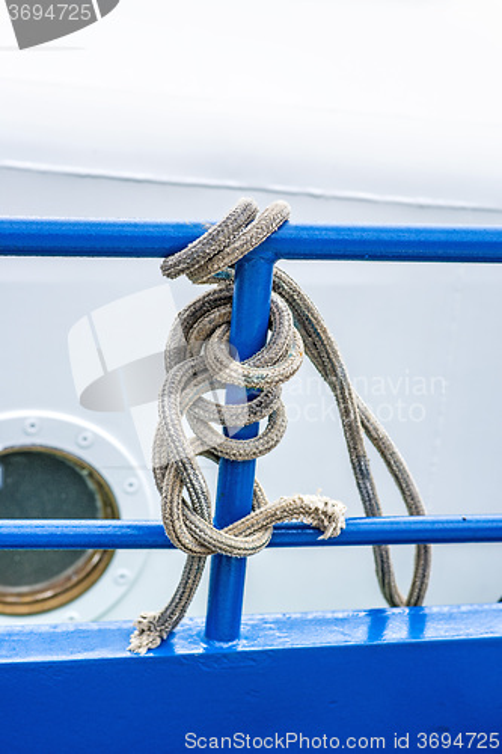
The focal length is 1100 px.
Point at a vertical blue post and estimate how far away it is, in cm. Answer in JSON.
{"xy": [238, 471], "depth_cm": 124.0}
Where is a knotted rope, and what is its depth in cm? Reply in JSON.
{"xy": [261, 376], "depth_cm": 117.0}
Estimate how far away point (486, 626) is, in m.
1.374
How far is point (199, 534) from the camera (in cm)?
120.1
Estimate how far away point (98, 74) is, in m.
1.782
